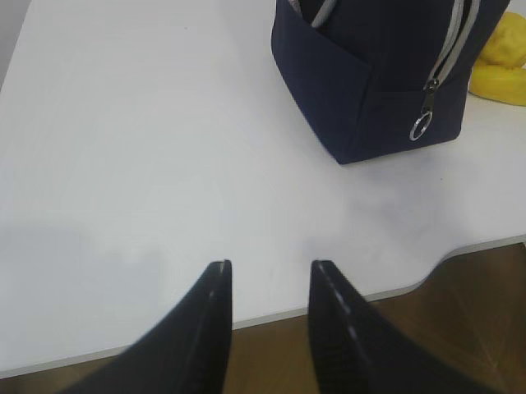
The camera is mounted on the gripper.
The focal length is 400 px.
1. Give the two-axis move, ignoring depth, that centers the gripper on the lunch bag at (386, 74). No need to be exact. Tell me briefly.
Move 99 millimeters to the right and 36 millimeters up.
2. gripper pushed 100 millimeters where it points... still short of the lunch bag at (386, 74)?
Yep.
